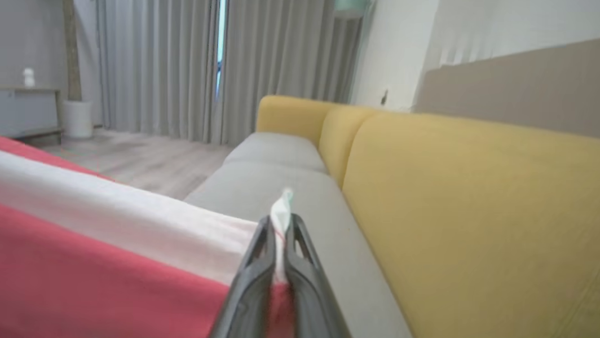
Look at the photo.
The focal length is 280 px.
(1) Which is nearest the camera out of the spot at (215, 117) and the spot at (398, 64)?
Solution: spot at (398, 64)
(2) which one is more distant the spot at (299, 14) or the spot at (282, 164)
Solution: spot at (299, 14)
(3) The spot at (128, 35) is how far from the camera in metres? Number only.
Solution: 3.1
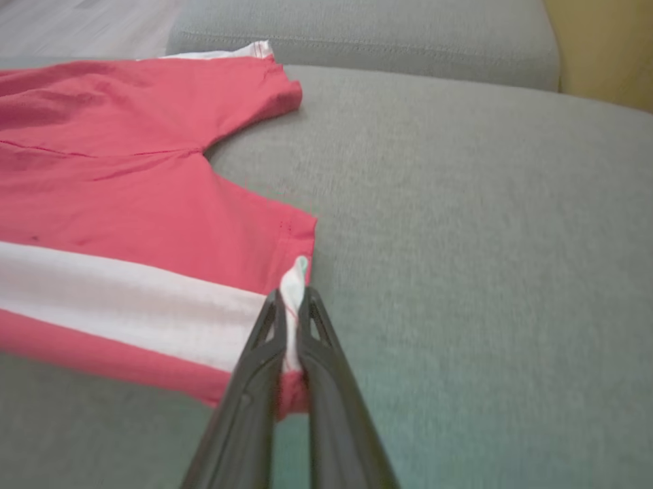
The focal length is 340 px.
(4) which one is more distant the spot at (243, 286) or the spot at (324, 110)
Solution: spot at (324, 110)
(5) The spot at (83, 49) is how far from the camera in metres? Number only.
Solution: 1.1
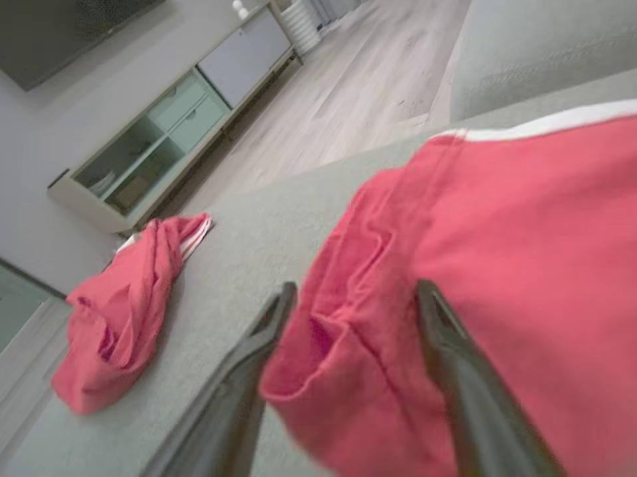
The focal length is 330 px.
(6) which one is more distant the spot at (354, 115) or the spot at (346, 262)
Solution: spot at (354, 115)
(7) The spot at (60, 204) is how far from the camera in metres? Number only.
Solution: 1.9
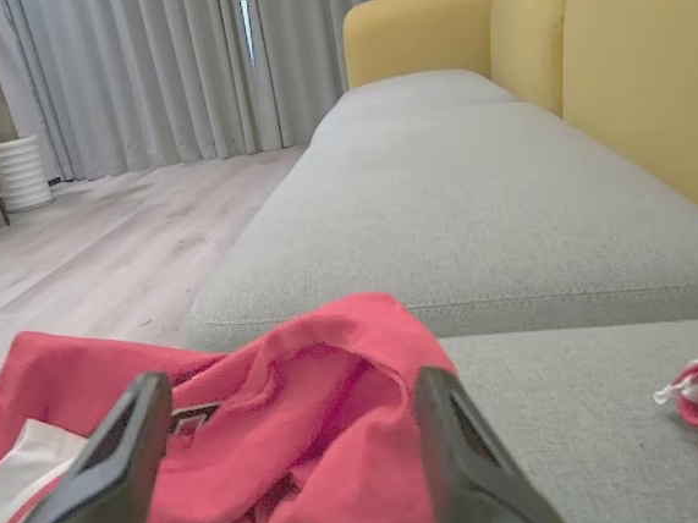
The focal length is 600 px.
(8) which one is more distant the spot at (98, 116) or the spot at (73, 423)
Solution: spot at (98, 116)
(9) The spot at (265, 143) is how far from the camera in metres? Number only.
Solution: 3.7
